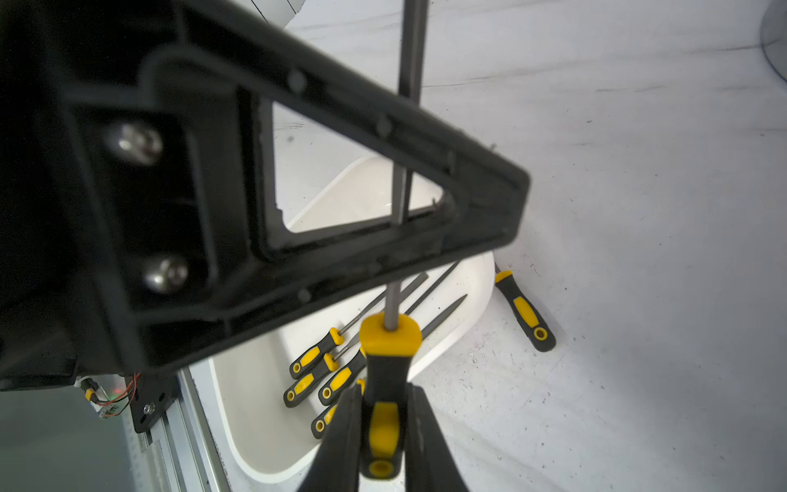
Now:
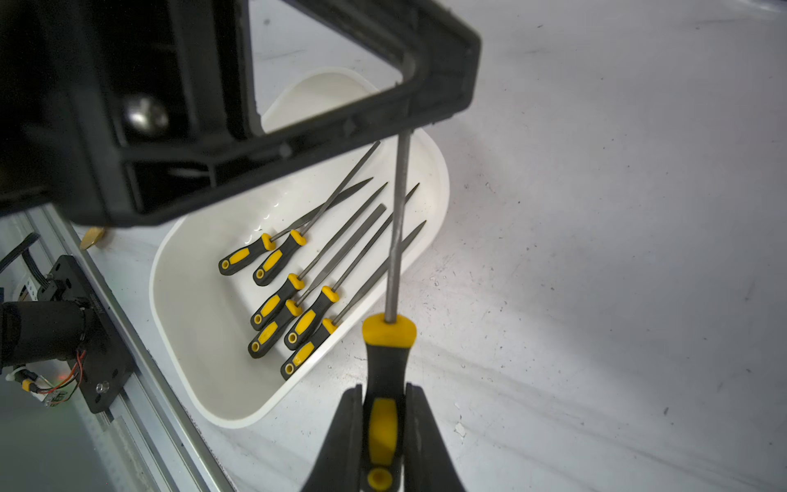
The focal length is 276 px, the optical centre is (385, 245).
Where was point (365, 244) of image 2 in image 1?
[404, 310]
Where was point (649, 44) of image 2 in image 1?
[708, 146]
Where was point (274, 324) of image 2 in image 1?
[311, 375]
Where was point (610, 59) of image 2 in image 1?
[664, 157]
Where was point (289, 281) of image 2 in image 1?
[330, 335]
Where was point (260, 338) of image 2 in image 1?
[296, 388]
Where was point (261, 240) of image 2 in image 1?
hidden
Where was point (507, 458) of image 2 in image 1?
out of view
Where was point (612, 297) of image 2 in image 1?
[674, 409]
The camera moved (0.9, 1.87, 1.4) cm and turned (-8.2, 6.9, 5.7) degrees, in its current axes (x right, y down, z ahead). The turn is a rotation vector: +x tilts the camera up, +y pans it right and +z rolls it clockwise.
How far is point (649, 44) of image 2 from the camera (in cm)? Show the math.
Match in image 1: (708, 146)
Lens distortion: small, but non-square pixels can throw off triangulation
Depth ≈ 21.0 cm
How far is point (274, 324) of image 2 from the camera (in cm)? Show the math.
Match in image 1: (311, 375)
Lens distortion: small, but non-square pixels can throw off triangulation
Depth ≈ 25.5 cm
